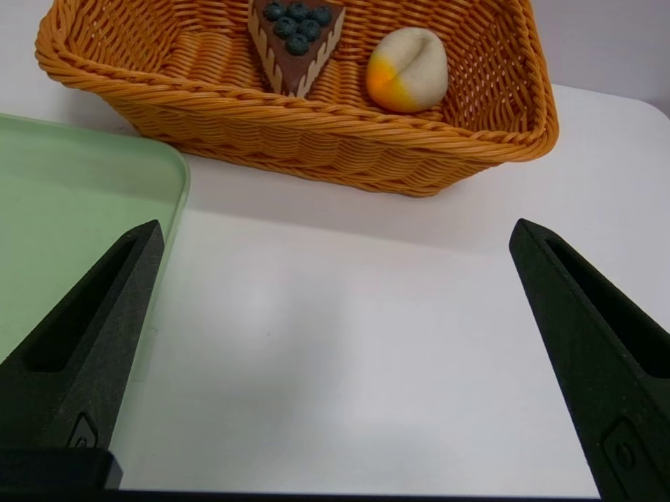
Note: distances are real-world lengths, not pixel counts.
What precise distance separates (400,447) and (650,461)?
0.189 metres

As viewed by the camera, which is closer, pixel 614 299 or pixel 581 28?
pixel 614 299

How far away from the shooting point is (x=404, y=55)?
0.345m

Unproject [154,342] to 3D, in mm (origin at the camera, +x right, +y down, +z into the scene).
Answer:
(-102, 52, 246)

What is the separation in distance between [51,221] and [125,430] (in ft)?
0.456

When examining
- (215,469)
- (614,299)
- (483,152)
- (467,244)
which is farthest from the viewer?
(467,244)

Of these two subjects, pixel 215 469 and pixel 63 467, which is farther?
pixel 215 469

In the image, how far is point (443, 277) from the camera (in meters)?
0.307

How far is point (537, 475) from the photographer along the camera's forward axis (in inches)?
9.94

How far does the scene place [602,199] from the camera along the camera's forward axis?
376 mm

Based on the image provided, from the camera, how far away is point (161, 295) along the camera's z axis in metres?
0.261

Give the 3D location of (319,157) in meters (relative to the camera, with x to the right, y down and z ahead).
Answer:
(-0.011, -0.060, 0.295)

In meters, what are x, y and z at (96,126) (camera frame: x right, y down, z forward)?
(-0.174, -0.091, 0.315)

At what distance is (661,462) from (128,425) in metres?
0.224

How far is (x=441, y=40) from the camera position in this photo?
37.7 cm

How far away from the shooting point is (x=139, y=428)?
0.222 m

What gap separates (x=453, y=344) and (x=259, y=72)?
250 mm

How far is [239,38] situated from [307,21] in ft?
0.271

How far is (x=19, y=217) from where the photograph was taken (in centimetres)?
26.4

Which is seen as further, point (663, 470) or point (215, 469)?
point (215, 469)

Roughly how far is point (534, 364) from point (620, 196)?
181 mm

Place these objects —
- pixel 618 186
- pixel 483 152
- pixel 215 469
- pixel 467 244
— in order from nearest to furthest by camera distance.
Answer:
pixel 215 469 < pixel 483 152 < pixel 467 244 < pixel 618 186

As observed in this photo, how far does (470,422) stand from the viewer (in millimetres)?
260
